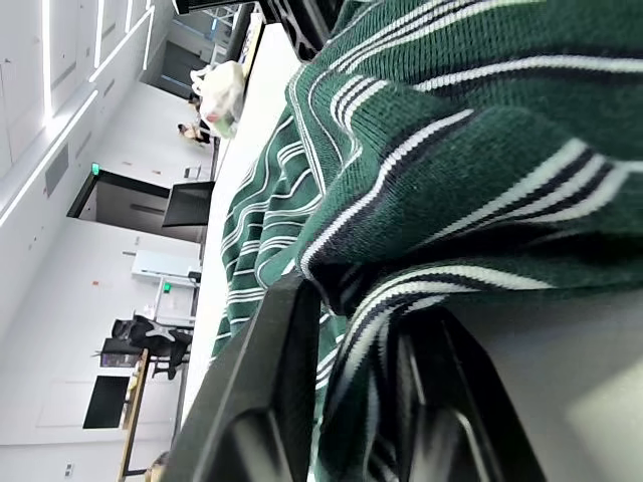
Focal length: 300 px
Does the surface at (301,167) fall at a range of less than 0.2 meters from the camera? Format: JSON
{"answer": true}
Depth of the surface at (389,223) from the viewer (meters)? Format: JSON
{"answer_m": 0.062}
